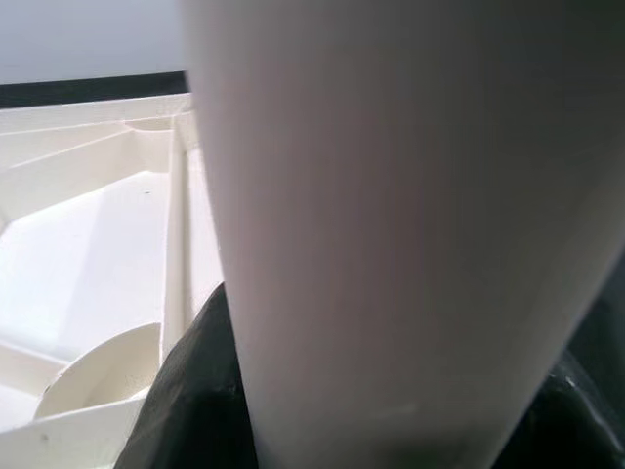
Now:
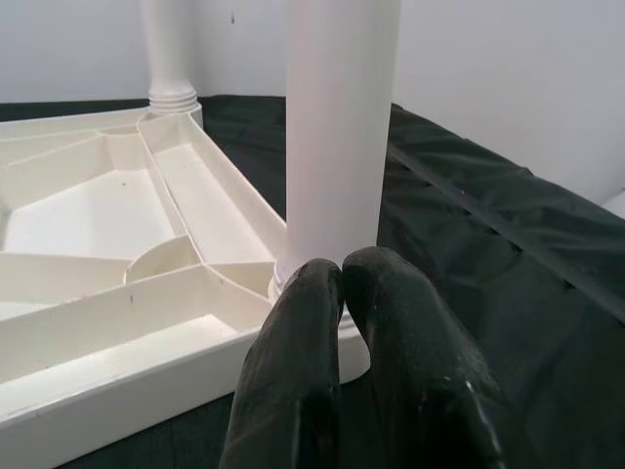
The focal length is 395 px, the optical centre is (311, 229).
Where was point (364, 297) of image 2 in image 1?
on the gripper
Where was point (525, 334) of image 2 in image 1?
out of view
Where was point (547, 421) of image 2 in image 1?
out of view
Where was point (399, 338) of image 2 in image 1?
on the gripper
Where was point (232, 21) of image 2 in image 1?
out of view
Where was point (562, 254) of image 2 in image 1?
out of view
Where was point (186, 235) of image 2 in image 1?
moved
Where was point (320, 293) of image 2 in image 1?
on the gripper
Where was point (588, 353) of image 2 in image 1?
out of view
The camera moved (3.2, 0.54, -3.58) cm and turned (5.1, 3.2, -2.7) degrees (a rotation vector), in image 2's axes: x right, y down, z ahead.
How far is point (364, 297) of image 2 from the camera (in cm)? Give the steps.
Same point in image 1: it moves with the camera, so can't triangulate
Depth by eye ~ 8.2 cm
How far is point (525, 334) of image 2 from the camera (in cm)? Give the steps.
Same point in image 1: out of view, so can't triangulate
Depth by eye ~ 18.5 cm
